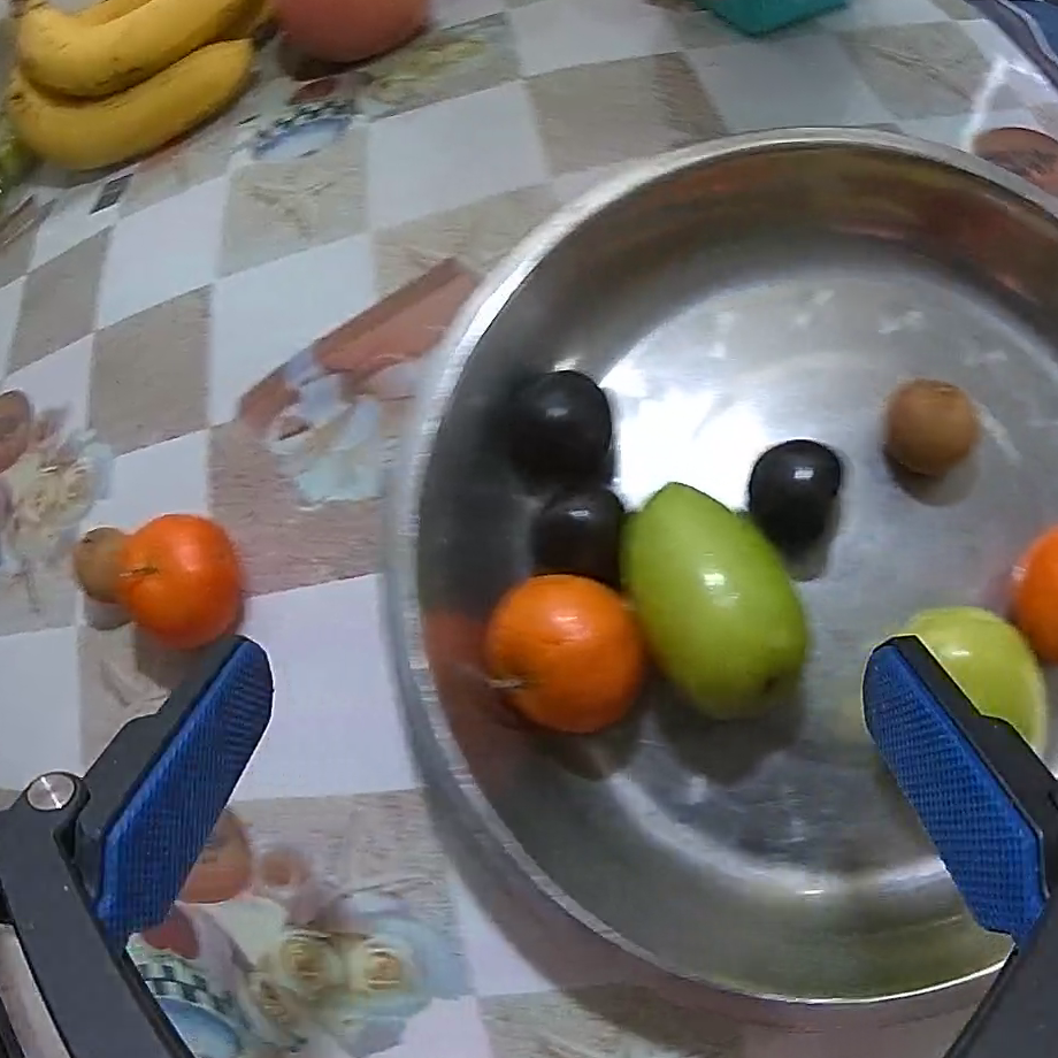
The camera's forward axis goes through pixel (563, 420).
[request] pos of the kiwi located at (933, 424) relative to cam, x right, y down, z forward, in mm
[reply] (93, -4, 161)
